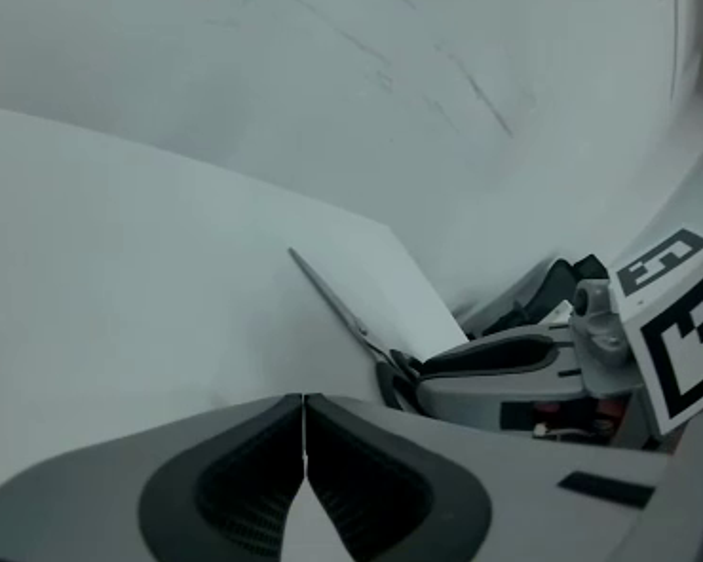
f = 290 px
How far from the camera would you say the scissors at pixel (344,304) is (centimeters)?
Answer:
23.4
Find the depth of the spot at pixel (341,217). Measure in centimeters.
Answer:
35.5
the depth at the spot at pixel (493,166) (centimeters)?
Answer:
77.7
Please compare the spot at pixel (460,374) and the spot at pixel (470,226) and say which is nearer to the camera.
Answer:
spot at pixel (460,374)
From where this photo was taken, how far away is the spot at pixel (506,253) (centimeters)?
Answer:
127.6
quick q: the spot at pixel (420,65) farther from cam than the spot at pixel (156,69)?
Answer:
yes
